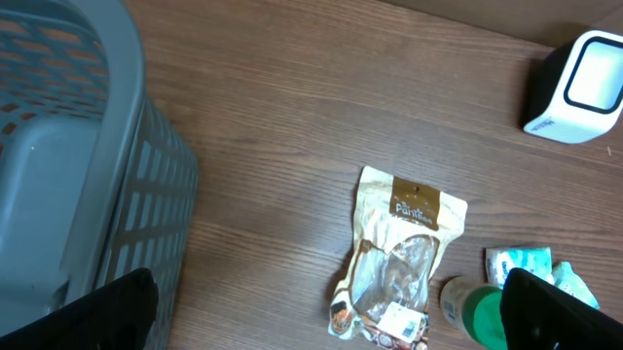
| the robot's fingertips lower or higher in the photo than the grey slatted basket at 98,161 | lower |
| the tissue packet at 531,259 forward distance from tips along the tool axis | 24.7 cm |
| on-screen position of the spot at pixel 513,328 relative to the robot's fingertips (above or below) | below |
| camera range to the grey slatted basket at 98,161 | 15.3 cm |
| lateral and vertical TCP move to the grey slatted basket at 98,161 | 10.4 cm to the left / 1.1 cm up |
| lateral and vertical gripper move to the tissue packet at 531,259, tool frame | 28.3 cm to the right / 20.3 cm down |
